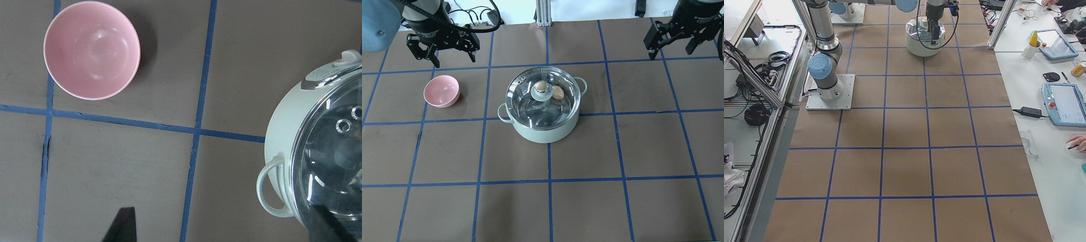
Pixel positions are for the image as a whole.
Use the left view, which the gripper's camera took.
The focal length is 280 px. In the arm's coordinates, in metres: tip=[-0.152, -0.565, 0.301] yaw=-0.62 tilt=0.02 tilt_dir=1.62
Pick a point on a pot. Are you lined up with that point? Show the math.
Pot: pixel (282, 122)
Going straight down, the gripper lands at: (208, 129)
Error right in the picture ≈ 0.098 m
Error up in the picture ≈ 0.022 m
Picture right, in the arm's axes = (cos(yaw), sin(yaw)) = (cos(-0.62), sin(-0.62)) = (0.814, -0.581)
Picture up, in the arm's axes = (-sin(yaw), cos(yaw)) = (0.581, 0.814)
Move = error right × picture right + error up × picture up = 0.098 × (0.814, -0.581) + 0.022 × (0.581, 0.814) = (0.093, -0.039) m
Target = tip + move = (-0.152, -0.565) + (0.093, -0.039) = (-0.059, -0.604) m
Distance to move = √(0.093² + (-0.039)²) = 0.101 m
Lined up (within 0.02 m)? 0.101 ≥ 0.02, so no
